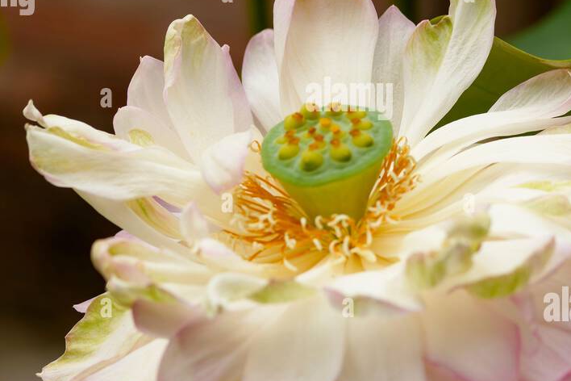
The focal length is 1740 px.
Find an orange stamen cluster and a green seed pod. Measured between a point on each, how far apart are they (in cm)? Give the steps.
Orange stamen cluster: pixel (318, 236), depth: about 44.1 cm
Green seed pod: pixel (327, 159), depth: about 42.7 cm
Offset across the image: about 2.0 cm
Depth offset = 44.1 - 42.7 = 1.4 cm
Total distance = sqrt(offset across the image^2 + depth offset^2) = sqrt(2.0^2 + 1.4^2) = 2.4 cm
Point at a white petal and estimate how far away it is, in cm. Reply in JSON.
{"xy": [445, 56], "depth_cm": 44.4}
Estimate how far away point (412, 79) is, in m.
0.453
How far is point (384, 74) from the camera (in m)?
0.463
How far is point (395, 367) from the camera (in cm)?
38.2
